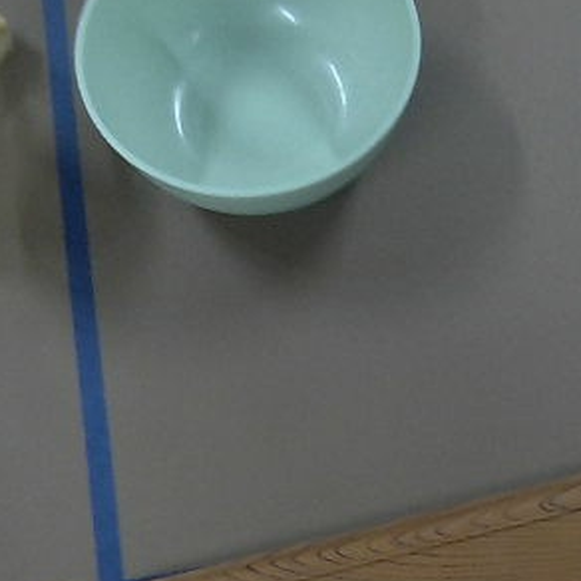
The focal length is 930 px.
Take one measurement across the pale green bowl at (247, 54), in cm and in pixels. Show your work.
Actual size ≈ 13.3 cm
Opposite edges: (76, 70), (416, 70)
Apparent size = 416 − 76 = 340 px
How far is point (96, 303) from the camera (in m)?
0.395
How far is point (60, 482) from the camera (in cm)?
37.5
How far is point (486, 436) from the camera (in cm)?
37.9
